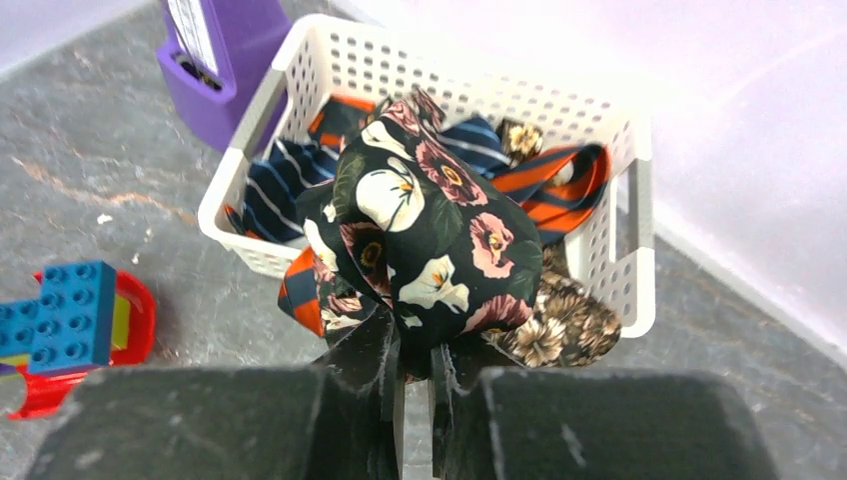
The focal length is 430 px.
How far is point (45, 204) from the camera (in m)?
0.346
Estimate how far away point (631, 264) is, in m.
0.297
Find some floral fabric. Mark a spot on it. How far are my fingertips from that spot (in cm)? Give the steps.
Where the fingertips would meet: pixel (416, 290), depth ≈ 15.0 cm
Floral fabric: pixel (427, 242), depth ≈ 8.8 cm
Ahead = object depth - fingertip depth = 8.8 - 15.0 = -6.2 cm
Right of the fingertips ≈ 0.3 cm
Down from the fingertips ≈ -1.7 cm
Straight-line distance = sqrt(ahead^2 + right^2 + down^2) = sqrt((-6.2)^2 + 0.3^2 + (-1.7)^2) = 6.4 cm
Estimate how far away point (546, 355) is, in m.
0.254
